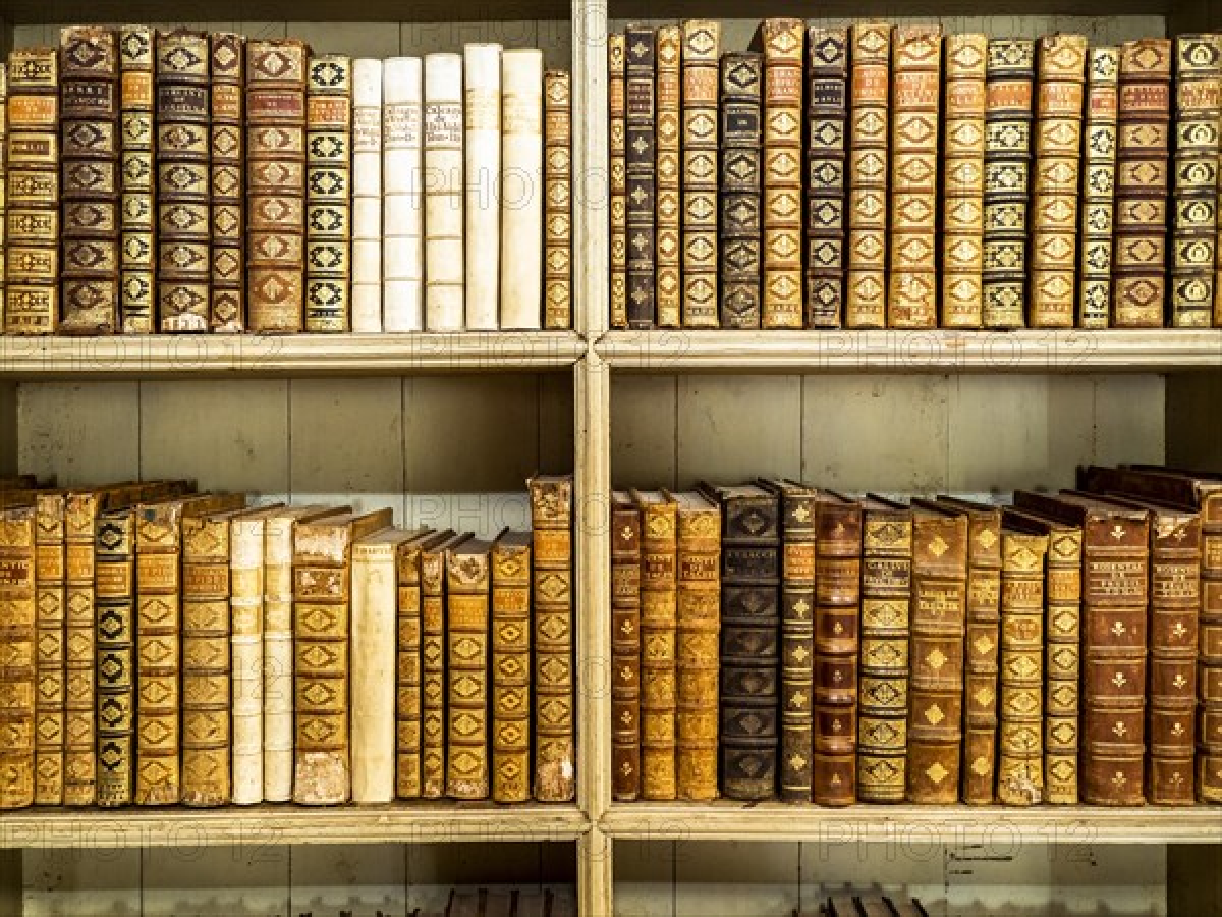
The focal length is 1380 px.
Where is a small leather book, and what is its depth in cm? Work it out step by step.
Pixel: (750, 640)
Endpoints: (750, 486), (750, 799)
Size in the image = 799 - 486 = 313 px
Real size ≈ 24.1 cm
Depth = focal length × real size / size in the image = 1380 × 24.1 / 313 = 106.3 cm
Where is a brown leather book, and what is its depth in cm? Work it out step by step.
Pixel: (552, 638)
Endpoints: (552, 475), (557, 801)
Size in the image = √((557 - 552)² + (801 - 475)²) = 326 px
Real size ≈ 24.9 cm
Depth = focal length × real size / size in the image = 1380 × 24.9 / 326 = 105.4 cm
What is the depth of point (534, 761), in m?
1.063
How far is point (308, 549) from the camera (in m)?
1.045
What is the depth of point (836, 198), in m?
1.050
